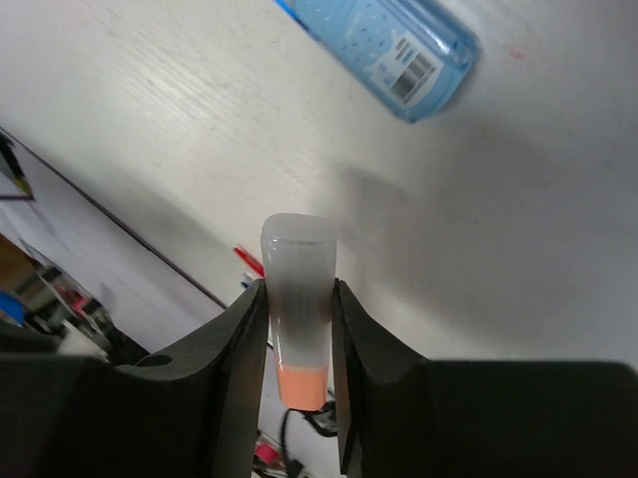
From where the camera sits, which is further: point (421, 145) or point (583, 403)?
point (421, 145)

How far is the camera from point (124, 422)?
1.63 inches

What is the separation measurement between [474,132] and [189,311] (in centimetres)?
37.9

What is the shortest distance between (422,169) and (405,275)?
6.0 centimetres

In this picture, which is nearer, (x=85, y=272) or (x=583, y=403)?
(x=583, y=403)

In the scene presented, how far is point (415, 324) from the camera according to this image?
7.91 inches

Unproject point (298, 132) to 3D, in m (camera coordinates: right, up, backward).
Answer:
(-0.008, 0.042, -0.155)

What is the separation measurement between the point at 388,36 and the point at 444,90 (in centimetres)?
1.9

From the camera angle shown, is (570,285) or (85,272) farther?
(85,272)

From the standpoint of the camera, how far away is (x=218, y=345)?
0.083 meters

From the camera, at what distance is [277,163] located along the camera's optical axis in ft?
0.574

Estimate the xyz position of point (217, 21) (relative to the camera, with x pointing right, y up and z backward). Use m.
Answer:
(-0.036, 0.078, -0.140)

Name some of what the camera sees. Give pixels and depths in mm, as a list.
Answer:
- orange marker [298, 259]: 129 mm
- blue marker [384, 44]: 99 mm

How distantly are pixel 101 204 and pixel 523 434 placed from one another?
387 millimetres

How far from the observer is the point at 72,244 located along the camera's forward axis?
1.762 feet

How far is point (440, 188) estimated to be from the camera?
0.136 metres

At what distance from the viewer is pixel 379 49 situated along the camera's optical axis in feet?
0.329

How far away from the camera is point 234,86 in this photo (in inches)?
6.18
